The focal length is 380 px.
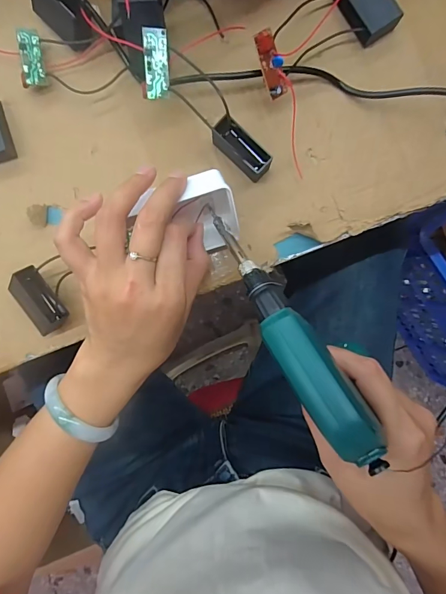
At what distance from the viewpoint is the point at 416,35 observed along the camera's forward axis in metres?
0.303

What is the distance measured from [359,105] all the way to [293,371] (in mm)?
227

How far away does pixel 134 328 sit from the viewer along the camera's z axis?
24.3cm

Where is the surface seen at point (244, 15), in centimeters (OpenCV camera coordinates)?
(1.7, -22.9, 30.7)

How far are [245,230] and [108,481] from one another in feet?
1.144

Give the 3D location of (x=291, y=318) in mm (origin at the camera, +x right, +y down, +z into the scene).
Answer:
(39, 12, 220)

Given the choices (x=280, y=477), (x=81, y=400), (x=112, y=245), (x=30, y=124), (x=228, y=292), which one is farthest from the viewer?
(x=228, y=292)

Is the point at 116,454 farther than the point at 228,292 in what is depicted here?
No

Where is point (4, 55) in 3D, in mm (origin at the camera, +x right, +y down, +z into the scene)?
(-177, -195, 302)

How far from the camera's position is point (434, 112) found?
309mm

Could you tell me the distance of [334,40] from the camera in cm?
30.4

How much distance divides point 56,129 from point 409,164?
28.8 cm

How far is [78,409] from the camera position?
10.72 inches

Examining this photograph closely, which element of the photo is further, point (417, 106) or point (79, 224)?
point (417, 106)

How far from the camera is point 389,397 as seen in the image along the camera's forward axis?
24.2 cm

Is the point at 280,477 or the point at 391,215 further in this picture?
the point at 280,477

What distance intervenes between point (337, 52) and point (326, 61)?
0.011m

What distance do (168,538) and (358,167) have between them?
319 mm

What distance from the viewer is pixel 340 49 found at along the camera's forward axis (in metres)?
0.305

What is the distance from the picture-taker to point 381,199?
12.15 inches

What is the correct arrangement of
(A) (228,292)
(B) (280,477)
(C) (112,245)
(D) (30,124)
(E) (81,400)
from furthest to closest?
(A) (228,292) → (B) (280,477) → (D) (30,124) → (E) (81,400) → (C) (112,245)

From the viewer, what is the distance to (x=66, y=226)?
0.237 m

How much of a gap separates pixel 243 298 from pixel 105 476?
65.5cm
